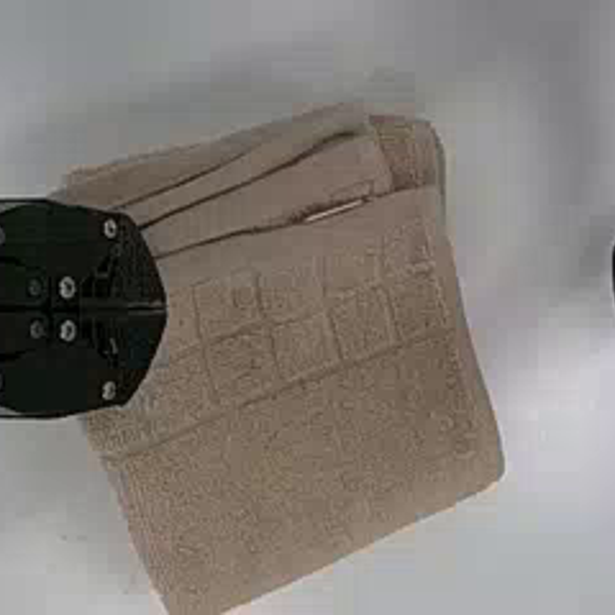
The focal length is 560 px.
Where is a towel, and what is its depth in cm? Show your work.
Position in the image: (303, 431)
Opposite edges: (225, 139), (332, 562)
Size in the image = √((332 - 225)² + (562 - 139)²) = 436 px
True size ≈ 20.4 cm
Distance = focal length · true size / size in the image = 560 · 20.4 / 436 = 26.2 cm
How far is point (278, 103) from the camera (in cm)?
26.3
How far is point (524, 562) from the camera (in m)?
0.365
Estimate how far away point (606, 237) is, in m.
0.352
